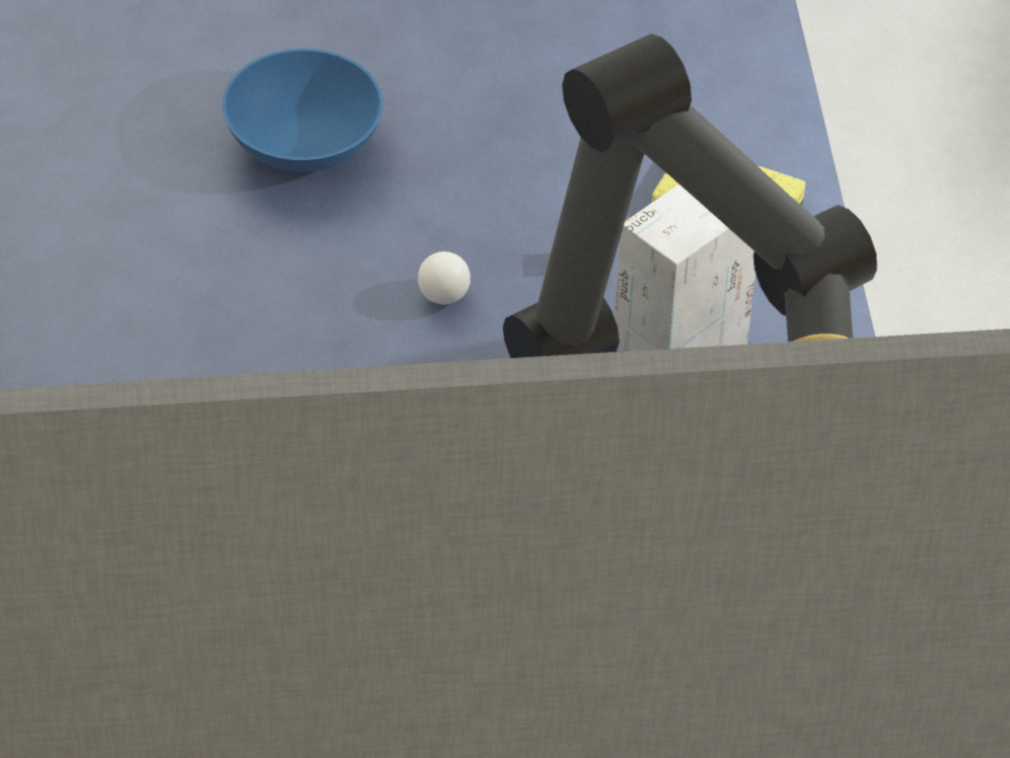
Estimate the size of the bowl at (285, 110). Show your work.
Physical span ≈ 13.4 cm
Edge pixels: (223, 110), (382, 110)
Span in the image = 382 - 223 = 159 px
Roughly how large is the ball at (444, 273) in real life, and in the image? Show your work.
Physical span ≈ 4.2 cm
Edge pixels: (444, 252), (444, 303)
Span in the image = 303 - 252 = 51 px
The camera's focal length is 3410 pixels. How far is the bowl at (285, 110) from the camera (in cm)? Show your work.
Distance from the camera = focal length × physical span / span in the image = 3410 × 13.4 / 159 = 287.4 cm
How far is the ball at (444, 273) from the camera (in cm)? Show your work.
Distance from the camera = focal length × physical span / span in the image = 3410 × 4.2 / 51 = 280.8 cm
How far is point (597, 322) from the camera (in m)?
2.585
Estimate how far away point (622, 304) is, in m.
2.688
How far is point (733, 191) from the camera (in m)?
2.386
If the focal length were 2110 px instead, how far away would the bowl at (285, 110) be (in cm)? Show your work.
Distance from the camera = focal length × physical span / span in the image = 2110 × 13.4 / 159 = 177.8 cm
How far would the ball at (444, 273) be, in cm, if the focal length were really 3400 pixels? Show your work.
Distance from the camera = focal length × physical span / span in the image = 3400 × 4.2 / 51 = 280.0 cm
